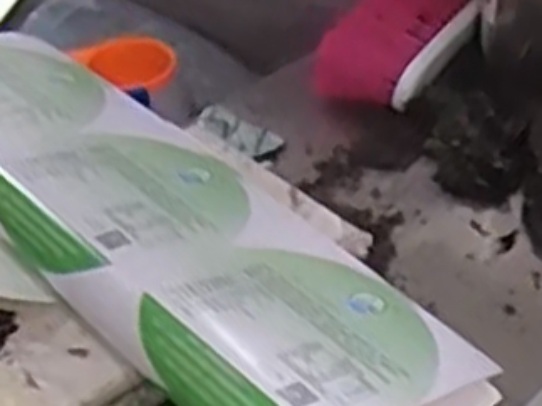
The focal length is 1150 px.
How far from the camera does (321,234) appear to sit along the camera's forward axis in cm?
70.1

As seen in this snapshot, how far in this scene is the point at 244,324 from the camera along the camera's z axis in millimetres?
600

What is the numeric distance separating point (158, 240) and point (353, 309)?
0.394ft

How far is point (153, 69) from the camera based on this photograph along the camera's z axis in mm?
1010

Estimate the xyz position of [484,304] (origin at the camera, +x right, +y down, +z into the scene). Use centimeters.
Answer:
(12.6, 6.0, 67.4)

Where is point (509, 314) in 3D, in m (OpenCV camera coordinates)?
(0.139, 0.065, 0.666)

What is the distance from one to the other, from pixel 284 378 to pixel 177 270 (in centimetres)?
10.5

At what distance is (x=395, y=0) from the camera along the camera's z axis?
0.873 m

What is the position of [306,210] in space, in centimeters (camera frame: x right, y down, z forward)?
(2.2, 0.5, 72.4)

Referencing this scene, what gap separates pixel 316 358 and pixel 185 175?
19.5cm

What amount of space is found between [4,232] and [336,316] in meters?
0.219

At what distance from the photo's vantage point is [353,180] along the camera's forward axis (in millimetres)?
790

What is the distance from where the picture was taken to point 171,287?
617mm

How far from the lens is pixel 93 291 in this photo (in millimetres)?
629

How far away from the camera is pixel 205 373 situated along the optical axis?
55.8 centimetres

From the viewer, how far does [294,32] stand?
1067mm

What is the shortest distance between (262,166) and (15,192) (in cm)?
16.9

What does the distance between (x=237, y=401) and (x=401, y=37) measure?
0.401 metres
